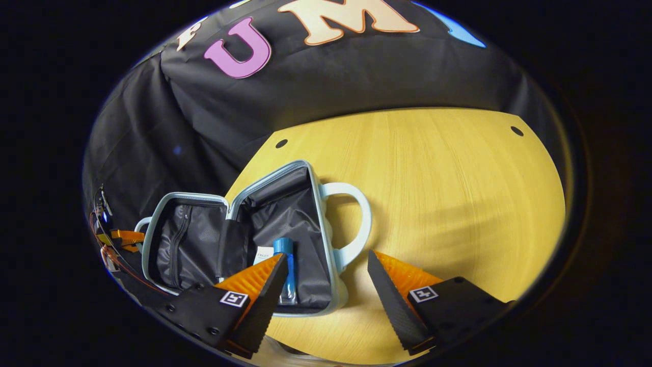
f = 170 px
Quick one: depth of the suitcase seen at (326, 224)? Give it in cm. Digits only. 25.5
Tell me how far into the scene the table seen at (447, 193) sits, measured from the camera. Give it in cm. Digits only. 25.4
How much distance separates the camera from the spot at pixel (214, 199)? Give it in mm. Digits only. 343
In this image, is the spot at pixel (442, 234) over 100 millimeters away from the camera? Yes
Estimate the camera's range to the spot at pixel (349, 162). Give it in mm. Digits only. 405
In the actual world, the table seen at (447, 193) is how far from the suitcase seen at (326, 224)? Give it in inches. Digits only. 9.5
